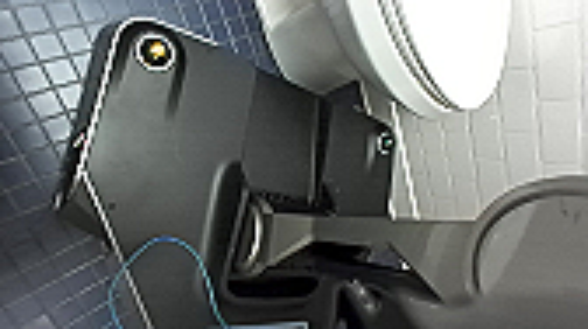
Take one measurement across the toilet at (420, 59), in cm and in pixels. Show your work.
Actual size: about 52.4 cm
Opposite edges: (278, 59), (502, 59)
Apparent size = 502 - 278 = 224 px
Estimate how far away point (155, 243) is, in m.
0.456
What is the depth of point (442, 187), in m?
1.020
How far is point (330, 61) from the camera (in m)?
0.769
